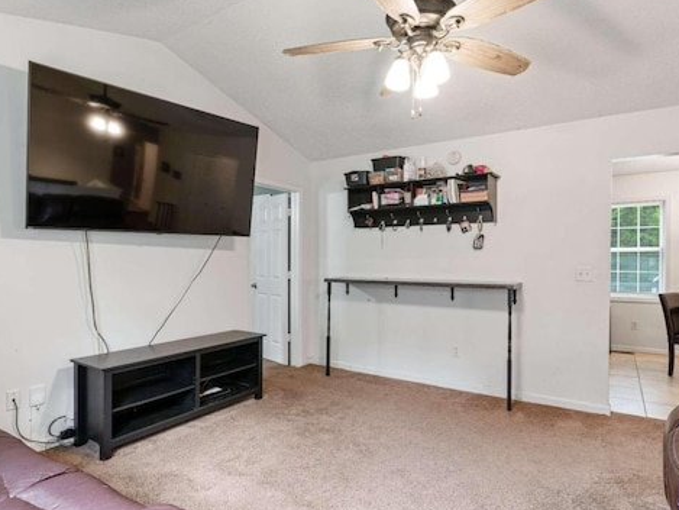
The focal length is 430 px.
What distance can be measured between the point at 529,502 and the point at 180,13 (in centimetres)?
350

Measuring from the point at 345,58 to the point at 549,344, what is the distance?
277 cm

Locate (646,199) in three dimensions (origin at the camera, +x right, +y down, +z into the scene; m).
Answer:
(3.92, -0.71, 5.66)

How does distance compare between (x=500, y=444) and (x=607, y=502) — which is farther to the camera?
(x=500, y=444)

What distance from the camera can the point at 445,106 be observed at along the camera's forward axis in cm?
360

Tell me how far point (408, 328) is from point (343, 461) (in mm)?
1958

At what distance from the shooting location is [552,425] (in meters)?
3.14

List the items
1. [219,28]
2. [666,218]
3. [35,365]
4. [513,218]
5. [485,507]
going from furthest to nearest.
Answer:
[666,218]
[513,218]
[219,28]
[35,365]
[485,507]

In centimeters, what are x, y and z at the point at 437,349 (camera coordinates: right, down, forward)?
(94, 91, 412)

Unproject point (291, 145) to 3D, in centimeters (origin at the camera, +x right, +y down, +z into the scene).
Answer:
(-50, -114, 457)

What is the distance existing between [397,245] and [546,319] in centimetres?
150

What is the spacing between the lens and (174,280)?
11.2 ft

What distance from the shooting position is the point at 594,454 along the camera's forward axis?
8.74 ft

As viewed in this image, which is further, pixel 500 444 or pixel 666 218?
pixel 666 218

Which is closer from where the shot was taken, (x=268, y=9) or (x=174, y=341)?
(x=268, y=9)

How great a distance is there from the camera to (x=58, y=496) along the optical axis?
1.29m

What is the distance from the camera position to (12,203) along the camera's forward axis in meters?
2.51

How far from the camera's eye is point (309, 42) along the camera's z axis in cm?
308

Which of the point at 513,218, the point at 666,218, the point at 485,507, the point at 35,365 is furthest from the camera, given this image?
the point at 666,218

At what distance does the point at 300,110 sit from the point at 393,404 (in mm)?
2681

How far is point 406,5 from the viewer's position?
5.45 feet

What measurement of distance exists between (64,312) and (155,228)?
0.78m

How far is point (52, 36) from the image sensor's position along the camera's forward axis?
2.72 meters
